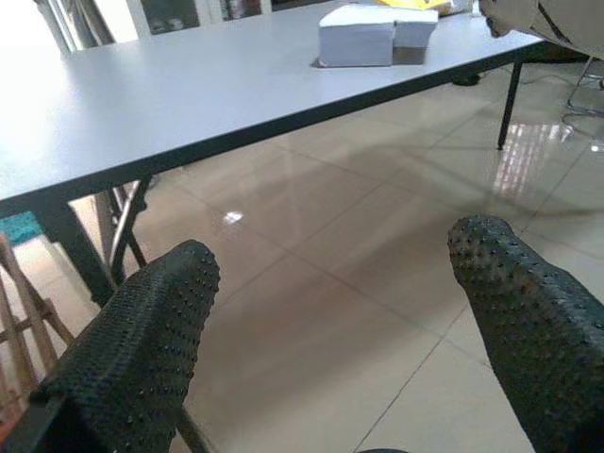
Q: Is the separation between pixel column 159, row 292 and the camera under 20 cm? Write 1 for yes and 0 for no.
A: 1
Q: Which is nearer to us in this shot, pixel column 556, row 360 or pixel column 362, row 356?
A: pixel column 556, row 360
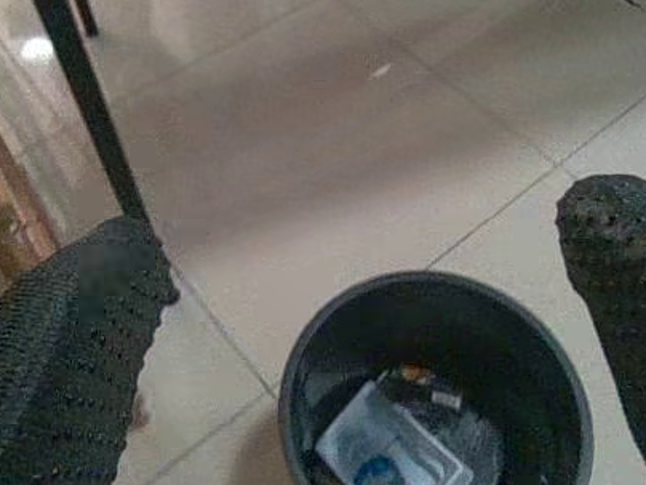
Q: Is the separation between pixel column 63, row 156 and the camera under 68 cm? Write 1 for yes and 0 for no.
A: 0
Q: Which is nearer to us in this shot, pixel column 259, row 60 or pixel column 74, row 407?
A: pixel column 74, row 407
